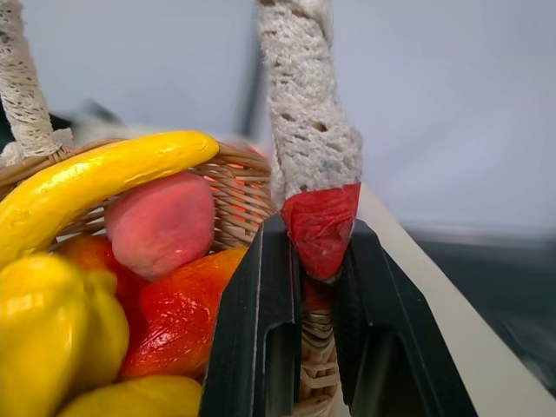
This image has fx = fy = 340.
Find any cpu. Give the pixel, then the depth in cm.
I don't see any cpu in this image.

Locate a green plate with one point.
No green plate in view, so I can't say.

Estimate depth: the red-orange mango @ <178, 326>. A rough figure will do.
approx. 16 cm

